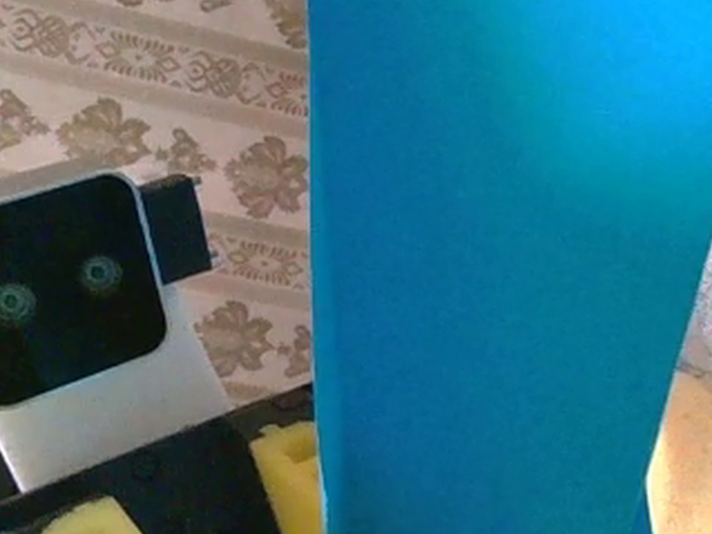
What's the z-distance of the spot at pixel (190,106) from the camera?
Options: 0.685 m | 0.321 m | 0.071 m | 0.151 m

0.685 m

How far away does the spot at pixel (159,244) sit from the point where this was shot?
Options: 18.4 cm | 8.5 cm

18.4 cm

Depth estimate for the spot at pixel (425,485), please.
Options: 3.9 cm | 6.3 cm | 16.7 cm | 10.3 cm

10.3 cm

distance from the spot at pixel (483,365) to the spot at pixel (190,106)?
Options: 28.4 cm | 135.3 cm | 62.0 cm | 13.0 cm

62.0 cm

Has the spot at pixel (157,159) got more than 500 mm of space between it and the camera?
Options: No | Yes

Yes

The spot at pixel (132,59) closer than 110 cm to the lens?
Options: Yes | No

Yes

